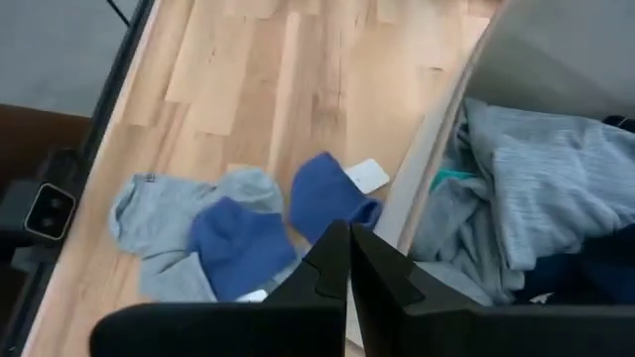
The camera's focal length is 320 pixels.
Quick check: how far is point (85, 261) from point (517, 199) in centimetres? -> 37.0
I want to know how far point (303, 31) is from the camera. [centimetres] -> 45.2
Is point (517, 199) at less than 10 centimetres from the camera? -> nope
Which is closer to where the photo was taken from, point (81, 341) or point (93, 104)? -> point (81, 341)
So how far away from us is point (170, 184) in this picture in centimetres? -> 33.7
Is point (277, 156) more than 24 centimetres from where the picture was taken? -> yep
How far is point (81, 341) located from point (93, 104) in centimetres? -> 120.6
Would point (85, 261) be more than 60 centimetres from the camera in this shot? -> nope
